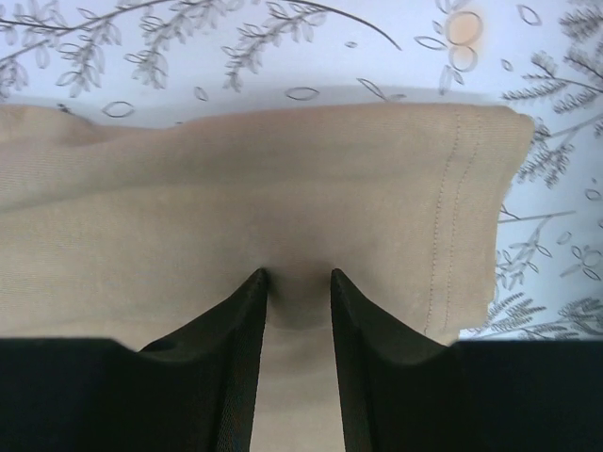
**Which is further into the scene, pixel column 56, row 103 or pixel column 303, row 347?
[1] pixel column 303, row 347 [2] pixel column 56, row 103**
[1]

**Is the distance from the camera to pixel column 350, row 332 greater than the distance to pixel column 34, row 237?
[1] Yes [2] No**
[2]

**Let me know the depth of pixel column 80, row 155.
[1] 3.4 inches [2] 2.1 inches [3] 5.3 inches [4] 8.4 inches**
[3]

**How far from the camera would you say pixel column 187, row 88 is?
[1] 3.0 inches [2] 5.2 inches**
[2]

**What's the range from the camera to pixel column 499, row 17?
[1] 5.2 inches [2] 2.6 inches**
[1]

